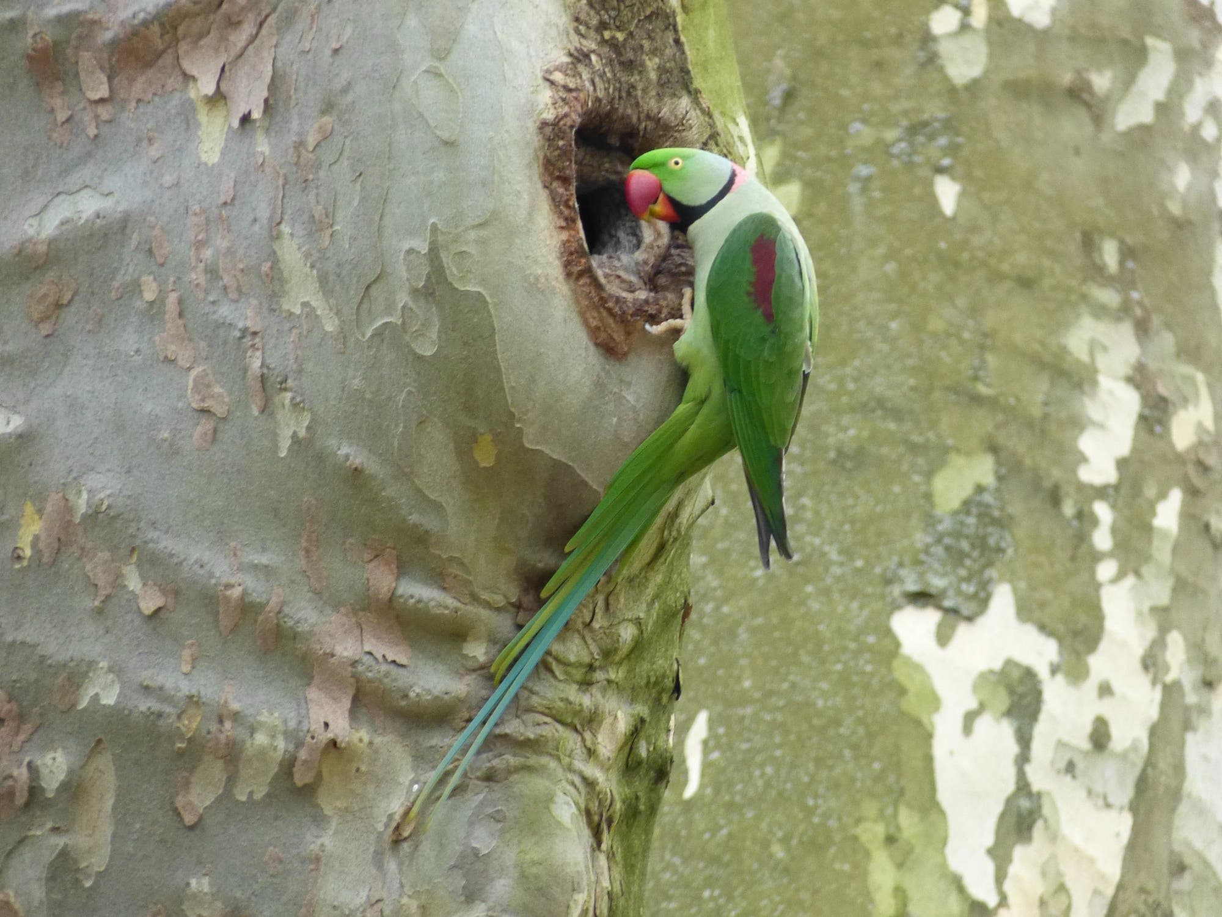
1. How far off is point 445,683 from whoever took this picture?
39 in
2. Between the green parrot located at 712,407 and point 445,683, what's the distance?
9 in
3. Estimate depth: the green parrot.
41 in
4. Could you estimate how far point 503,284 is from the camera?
38 in
